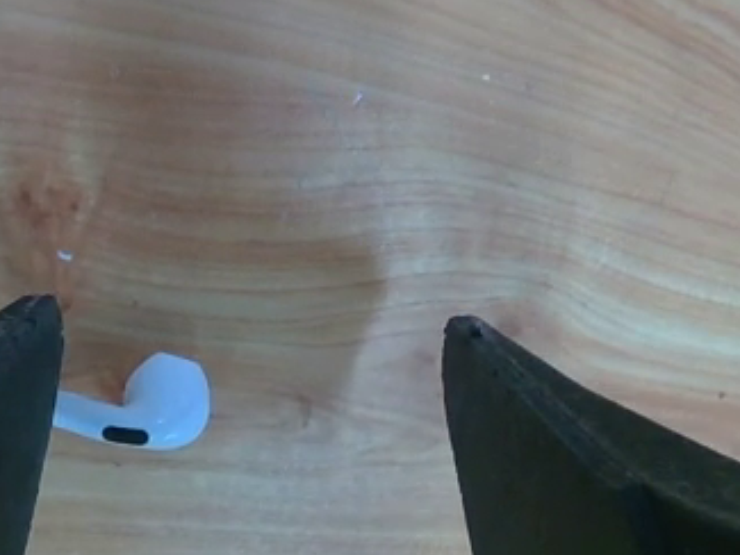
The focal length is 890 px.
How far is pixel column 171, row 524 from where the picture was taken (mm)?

roughly 169 mm

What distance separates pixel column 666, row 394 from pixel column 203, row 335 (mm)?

roughly 101 mm

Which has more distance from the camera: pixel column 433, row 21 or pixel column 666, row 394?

pixel column 666, row 394

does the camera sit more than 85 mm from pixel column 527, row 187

yes

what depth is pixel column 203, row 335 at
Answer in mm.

roughly 162 mm

